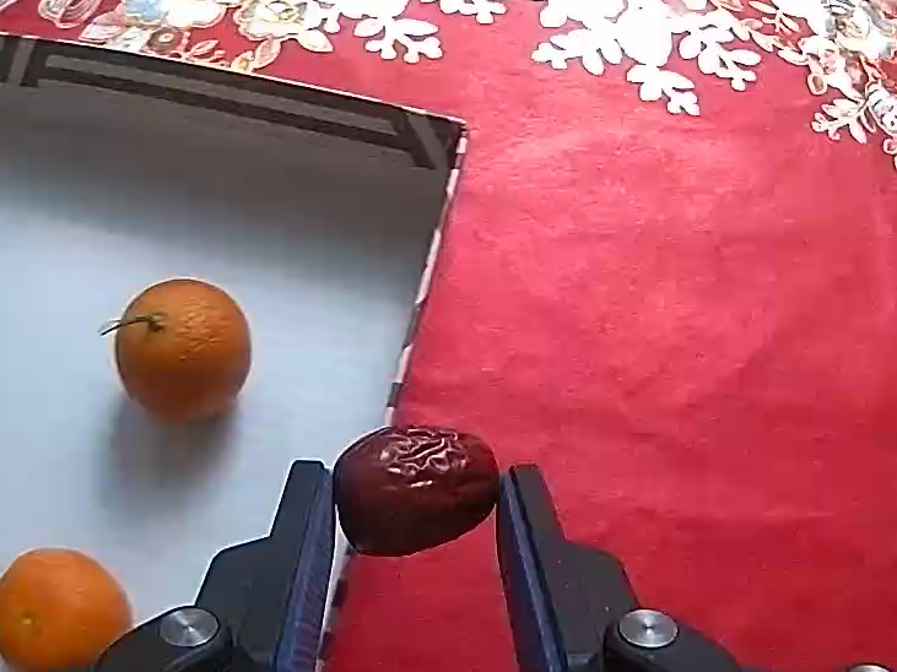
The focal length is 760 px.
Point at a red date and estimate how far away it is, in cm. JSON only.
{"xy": [410, 491], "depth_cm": 11.5}
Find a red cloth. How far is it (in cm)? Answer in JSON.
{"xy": [792, 247], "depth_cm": 21.9}
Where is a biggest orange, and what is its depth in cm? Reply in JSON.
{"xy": [55, 601], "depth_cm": 13.3}
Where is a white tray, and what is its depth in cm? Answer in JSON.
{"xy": [15, 185], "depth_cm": 20.5}
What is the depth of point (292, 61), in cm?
23.6
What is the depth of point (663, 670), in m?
0.072
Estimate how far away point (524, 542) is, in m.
0.100
